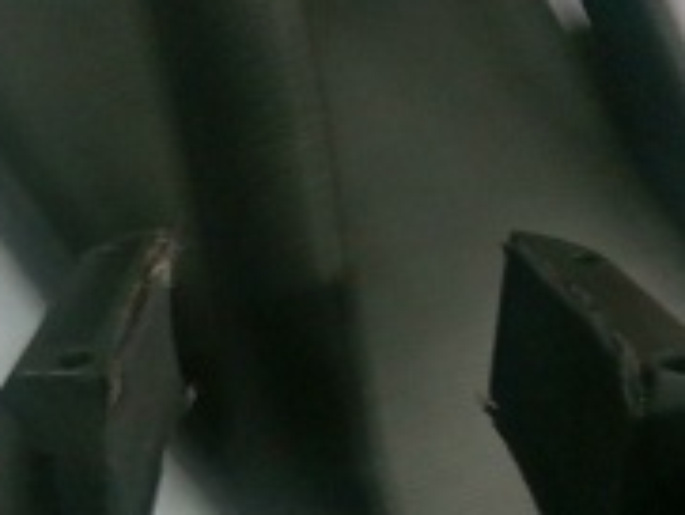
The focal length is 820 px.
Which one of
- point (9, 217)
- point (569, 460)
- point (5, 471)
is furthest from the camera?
point (9, 217)

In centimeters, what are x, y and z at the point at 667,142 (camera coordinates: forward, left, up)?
(18.5, -6.9, 2.5)

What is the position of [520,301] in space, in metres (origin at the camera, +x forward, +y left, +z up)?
(0.105, -0.022, -0.005)

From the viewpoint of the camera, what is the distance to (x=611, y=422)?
8.1 centimetres

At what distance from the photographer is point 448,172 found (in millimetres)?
174

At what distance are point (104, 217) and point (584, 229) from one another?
3.92 inches

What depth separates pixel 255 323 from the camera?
0.158 meters

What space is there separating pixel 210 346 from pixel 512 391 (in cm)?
7.0

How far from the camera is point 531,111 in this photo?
0.588ft

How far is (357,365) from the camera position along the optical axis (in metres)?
0.163

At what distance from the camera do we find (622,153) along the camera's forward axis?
18.3 centimetres

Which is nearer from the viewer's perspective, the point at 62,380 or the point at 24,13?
the point at 62,380

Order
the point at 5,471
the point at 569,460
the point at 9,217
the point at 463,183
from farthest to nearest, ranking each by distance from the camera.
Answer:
the point at 463,183
the point at 9,217
the point at 569,460
the point at 5,471

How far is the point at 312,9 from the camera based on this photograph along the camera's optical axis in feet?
0.562

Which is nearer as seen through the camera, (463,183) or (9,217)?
(9,217)

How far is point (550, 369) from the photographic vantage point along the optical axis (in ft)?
0.310

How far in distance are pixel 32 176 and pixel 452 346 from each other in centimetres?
9.0

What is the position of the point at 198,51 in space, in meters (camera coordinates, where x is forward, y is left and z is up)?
(0.161, 0.029, 0.041)

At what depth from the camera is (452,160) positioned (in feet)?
0.573

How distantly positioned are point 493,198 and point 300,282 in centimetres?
4.6

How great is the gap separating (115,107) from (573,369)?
10.7 centimetres

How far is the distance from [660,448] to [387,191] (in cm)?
10.0
